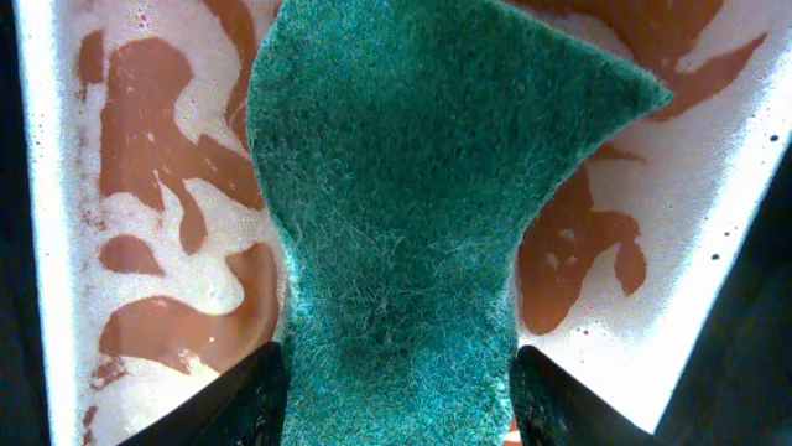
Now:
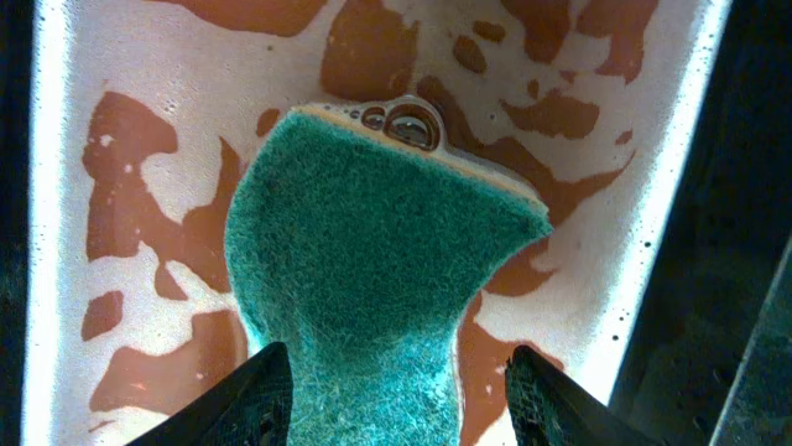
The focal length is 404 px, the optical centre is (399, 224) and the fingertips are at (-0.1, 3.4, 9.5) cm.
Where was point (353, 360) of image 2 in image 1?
[404, 269]
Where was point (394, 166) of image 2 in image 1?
[463, 8]
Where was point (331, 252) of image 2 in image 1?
[377, 131]
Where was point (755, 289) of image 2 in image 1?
out of view
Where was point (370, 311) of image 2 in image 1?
[427, 208]
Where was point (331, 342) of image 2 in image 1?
[376, 247]
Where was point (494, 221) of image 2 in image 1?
[590, 89]
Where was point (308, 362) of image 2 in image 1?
[349, 273]
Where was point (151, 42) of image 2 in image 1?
out of view
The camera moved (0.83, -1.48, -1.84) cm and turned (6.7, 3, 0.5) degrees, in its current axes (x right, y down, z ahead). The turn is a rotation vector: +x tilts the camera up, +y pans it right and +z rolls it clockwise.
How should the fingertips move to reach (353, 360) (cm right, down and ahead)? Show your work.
In image 1: (404, 269)
Lens distortion: small
With the camera's turn undone = (404, 269) rotated by (-6.7, -3, -0.5) degrees = (383, 318)
Shift in y = 318 - 360 = -42 px
Pixels from centre = 318 - 224 = 94 px
Depth = (focal length · move down - pixels from centre · move ahead) / shift = (404 · (-1.48) - 94 · (-1.84)) / (-42) = (-597.92 - (-172.96)) / (-42) = -424.96 / (-42) = 10.1 cm
Right of the camera = (x - centre x) · depth / focal length = (353 - 399) · 10.1 / 404 = -1.1 cm
Down from the camera = (y - centre y) · depth / focal length = (360 - 224) · 10.1 / 404 = 3.4 cm
From the fingertips = (right, down, depth) - fingertips = (-1.1, 3.4, 10.1) - (-0.1, 3.4, 9.5) = (-1.0, 0.0, 0.6) cm
Between the fingers? yes
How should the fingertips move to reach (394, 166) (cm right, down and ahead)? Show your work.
In image 1: (463, 8)
Lens distortion: small
With the camera's turn undone = (463, 8) rotated by (-6.7, -3, -0.5) degrees = (437, 66)
Shift in y = 66 - 166 = -100 px
Pixels from centre = 66 - 224 = -158 px
Depth = (focal length · move down - pixels from centre · move ahead) / shift = (404 · (-1.48) - (-158) · (-1.84)) / (-100) = (-597.92 - 290.72) / (-100) = -888.64 / (-100) = 8.9 cm
Right of the camera = (x - centre x) · depth / focal length = (394 - 399) · 8.9 / 404 = -0.1 cm
Down from the camera = (y - centre y) · depth / focal length = (166 - 224) · 8.9 / 404 = -1.3 cm
From the fingertips = (right, down, depth) - fingertips = (-0.1, -1.3, 8.9) - (-0.1, 3.4, 9.5) = (0.0, -4.7, -0.6) cm
Between the fingers? no
